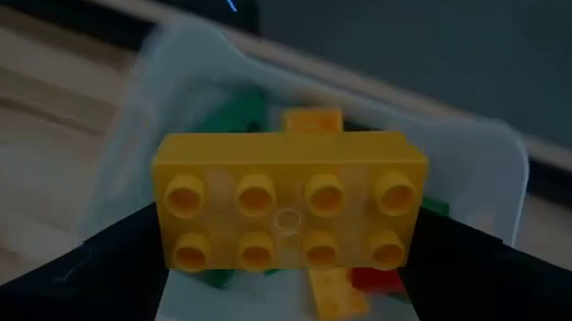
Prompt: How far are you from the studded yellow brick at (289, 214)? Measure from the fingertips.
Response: 25 millimetres

